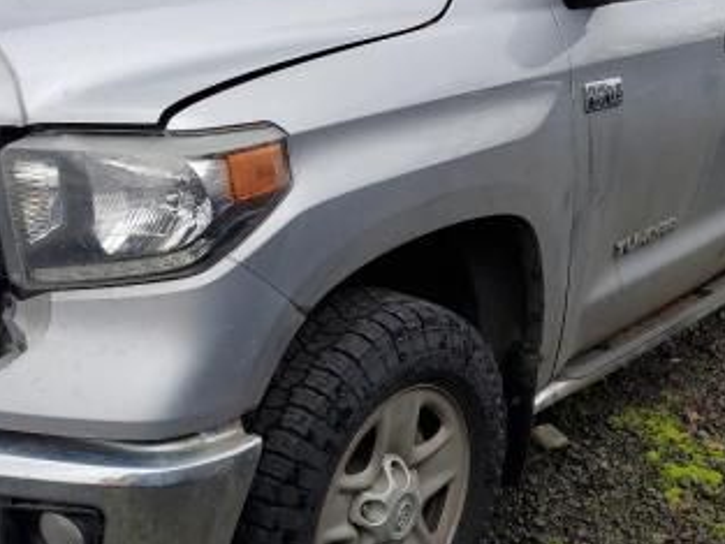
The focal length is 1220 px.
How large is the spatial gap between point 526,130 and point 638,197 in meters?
0.62

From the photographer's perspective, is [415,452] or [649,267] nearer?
[415,452]

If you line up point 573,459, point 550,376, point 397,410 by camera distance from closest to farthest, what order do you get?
point 397,410 → point 550,376 → point 573,459

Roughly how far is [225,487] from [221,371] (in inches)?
7.2

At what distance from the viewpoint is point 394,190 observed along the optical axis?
2.14 m

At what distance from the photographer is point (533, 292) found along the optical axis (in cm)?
270

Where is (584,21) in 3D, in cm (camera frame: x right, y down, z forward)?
(49, -55, 273)

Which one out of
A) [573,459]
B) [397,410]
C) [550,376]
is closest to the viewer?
[397,410]

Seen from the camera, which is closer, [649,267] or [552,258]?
[552,258]

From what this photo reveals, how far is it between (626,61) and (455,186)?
76 cm

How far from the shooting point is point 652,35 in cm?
297

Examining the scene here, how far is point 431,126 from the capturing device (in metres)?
2.25

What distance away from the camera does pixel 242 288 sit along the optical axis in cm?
186

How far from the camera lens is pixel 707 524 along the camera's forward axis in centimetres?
329

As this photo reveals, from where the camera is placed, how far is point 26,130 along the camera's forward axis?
1806 mm

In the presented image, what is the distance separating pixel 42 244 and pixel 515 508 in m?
1.80

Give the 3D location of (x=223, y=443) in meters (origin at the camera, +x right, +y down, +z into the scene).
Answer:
(-0.21, 0.26, 1.87)

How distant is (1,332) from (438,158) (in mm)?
852

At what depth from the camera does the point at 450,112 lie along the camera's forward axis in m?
2.30

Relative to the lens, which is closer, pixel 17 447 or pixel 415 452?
pixel 17 447

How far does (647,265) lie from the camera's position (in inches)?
126

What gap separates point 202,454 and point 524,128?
1028mm

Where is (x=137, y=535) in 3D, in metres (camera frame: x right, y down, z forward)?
(-0.34, 0.40, 1.83)
